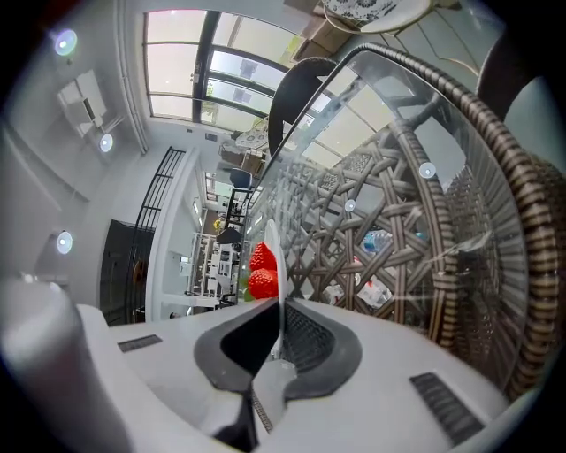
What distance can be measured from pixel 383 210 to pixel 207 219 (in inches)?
219.41

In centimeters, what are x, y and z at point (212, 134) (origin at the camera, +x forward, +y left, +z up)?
(329.2, 215.5, 296.4)

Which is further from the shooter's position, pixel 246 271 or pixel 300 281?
pixel 246 271

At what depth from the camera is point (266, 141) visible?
1.22 m

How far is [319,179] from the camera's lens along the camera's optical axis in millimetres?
161

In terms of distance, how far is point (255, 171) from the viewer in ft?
11.46

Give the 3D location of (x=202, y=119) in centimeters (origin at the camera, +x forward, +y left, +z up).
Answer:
(302.3, 249.0, 343.8)

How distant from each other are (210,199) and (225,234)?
12.904ft

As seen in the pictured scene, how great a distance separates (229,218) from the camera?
5.335 ft

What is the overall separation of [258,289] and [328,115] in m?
0.24

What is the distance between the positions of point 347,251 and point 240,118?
15.566ft

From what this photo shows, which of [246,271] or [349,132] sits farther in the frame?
[246,271]

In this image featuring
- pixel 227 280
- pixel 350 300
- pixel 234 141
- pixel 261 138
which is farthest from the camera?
pixel 234 141

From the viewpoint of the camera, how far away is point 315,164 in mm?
174

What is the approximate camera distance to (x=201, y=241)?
13.031 feet

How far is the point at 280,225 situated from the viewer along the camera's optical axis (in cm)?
23.6

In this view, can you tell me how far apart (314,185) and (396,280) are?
14.1 centimetres

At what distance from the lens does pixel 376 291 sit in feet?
0.25

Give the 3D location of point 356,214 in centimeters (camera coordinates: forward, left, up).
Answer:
(10.6, -6.3, 1.4)

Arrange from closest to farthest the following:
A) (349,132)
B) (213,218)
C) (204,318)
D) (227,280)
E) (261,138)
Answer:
(204,318) < (349,132) < (261,138) < (227,280) < (213,218)

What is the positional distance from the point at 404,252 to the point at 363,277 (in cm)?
3.4

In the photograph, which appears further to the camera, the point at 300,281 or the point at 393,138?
the point at 300,281

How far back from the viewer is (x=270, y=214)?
0.30 meters
